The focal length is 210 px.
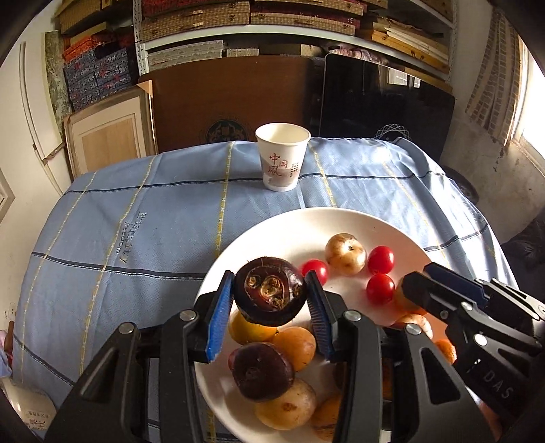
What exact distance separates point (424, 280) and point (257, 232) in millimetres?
153

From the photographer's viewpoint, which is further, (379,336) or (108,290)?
(108,290)

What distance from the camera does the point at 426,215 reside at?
28.2 cm

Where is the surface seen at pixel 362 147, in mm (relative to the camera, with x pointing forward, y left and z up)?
(394, -199, 165)

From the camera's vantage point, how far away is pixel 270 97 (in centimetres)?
90.7

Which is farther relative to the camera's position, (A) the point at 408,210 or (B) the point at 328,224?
(A) the point at 408,210

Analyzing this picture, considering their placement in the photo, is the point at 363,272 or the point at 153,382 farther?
the point at 363,272

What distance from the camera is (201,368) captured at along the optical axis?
0.402ft

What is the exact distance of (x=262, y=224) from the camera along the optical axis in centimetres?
21.1

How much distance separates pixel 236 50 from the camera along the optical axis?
76.8 centimetres

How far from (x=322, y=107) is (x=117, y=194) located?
0.963m

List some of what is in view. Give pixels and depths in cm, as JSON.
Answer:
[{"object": "dark plum-like fruit", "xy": [262, 373], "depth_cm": 10.2}, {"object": "white paper cup", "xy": [282, 159], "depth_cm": 26.0}, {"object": "wide white ceramic plate", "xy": [293, 221], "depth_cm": 22.3}, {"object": "blue checked tablecloth", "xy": [135, 221], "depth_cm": 25.9}, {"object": "red cherry tomatoes", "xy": [382, 260], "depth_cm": 19.0}]

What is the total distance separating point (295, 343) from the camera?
127mm

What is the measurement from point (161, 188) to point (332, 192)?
0.271 meters

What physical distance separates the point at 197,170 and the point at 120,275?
21.1cm

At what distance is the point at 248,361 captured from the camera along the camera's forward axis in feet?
0.355

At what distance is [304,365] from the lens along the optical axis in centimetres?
12.2

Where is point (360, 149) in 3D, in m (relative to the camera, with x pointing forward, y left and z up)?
(0.388, -0.191, 0.157)
